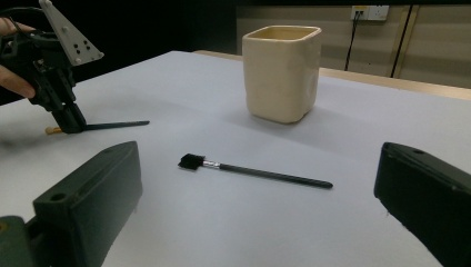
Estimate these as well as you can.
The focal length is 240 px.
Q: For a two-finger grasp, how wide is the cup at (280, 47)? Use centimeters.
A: Just about 9.6 centimeters.
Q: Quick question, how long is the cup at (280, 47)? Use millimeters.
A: Roughly 135 millimeters at its longest.
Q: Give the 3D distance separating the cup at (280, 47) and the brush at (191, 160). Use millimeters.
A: Around 161 millimeters.
